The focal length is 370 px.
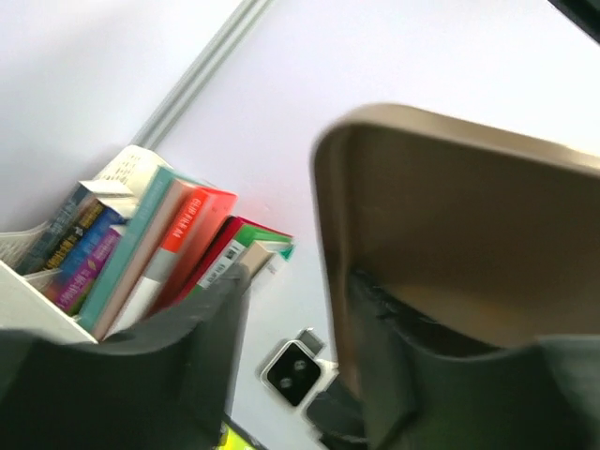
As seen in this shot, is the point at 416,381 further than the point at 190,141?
No

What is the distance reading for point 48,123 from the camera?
0.466 meters

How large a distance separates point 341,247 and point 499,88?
673mm

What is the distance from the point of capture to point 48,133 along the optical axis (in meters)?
0.478

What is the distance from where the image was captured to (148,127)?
663mm

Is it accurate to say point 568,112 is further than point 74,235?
Yes

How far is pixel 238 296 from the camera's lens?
5.31 inches

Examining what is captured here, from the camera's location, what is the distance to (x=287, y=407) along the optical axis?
0.957ft

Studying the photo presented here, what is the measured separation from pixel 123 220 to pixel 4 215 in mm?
197

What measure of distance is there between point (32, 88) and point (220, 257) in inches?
11.24

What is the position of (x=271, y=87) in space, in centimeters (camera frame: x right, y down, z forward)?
(-5.6, -26.1, 67.5)

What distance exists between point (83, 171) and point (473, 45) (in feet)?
2.334

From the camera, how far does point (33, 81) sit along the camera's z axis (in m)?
0.404

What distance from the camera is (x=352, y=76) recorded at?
666 mm

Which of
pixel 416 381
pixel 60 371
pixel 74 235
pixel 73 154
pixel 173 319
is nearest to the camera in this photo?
pixel 60 371

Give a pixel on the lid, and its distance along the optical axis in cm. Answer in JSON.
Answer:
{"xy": [469, 216], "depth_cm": 11.5}

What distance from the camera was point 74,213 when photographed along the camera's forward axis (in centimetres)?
51.8

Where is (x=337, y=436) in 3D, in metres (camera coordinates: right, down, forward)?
(0.023, 0.135, 0.235)
